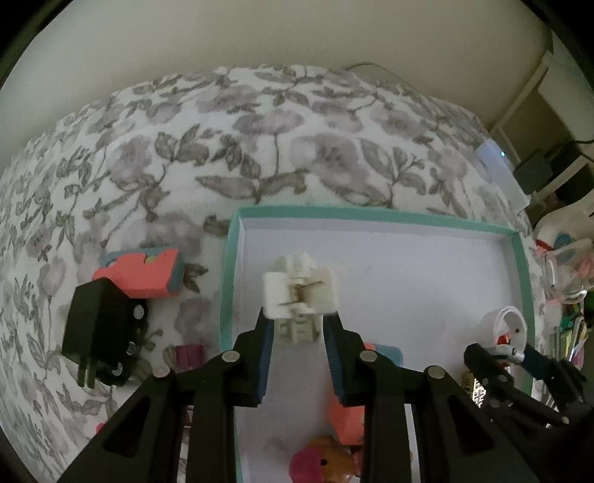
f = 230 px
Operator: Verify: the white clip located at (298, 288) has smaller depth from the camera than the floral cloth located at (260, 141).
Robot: yep
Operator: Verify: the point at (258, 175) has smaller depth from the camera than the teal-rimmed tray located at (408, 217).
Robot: nope
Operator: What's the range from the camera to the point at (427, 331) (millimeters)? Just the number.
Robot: 152
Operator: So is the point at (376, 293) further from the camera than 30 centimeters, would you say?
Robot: nope
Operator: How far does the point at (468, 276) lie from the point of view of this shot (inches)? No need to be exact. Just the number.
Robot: 7
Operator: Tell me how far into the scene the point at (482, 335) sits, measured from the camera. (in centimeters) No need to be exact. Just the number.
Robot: 15
